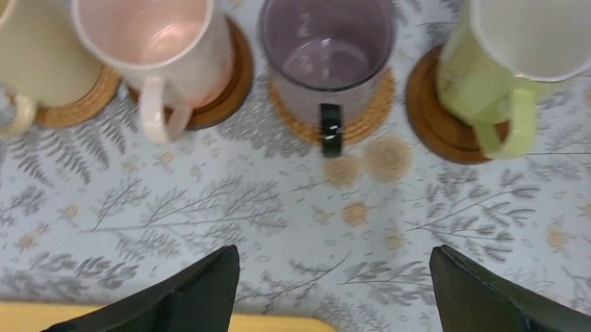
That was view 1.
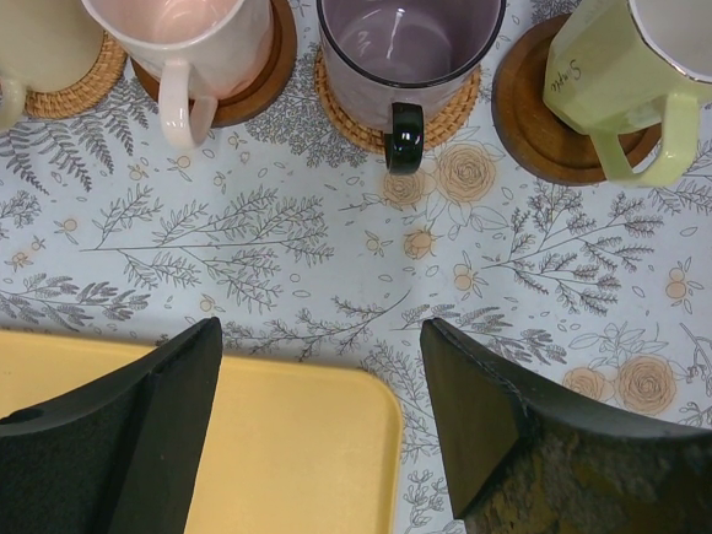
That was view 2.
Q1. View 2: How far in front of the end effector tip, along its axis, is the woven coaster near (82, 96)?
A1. 20.9 centimetres

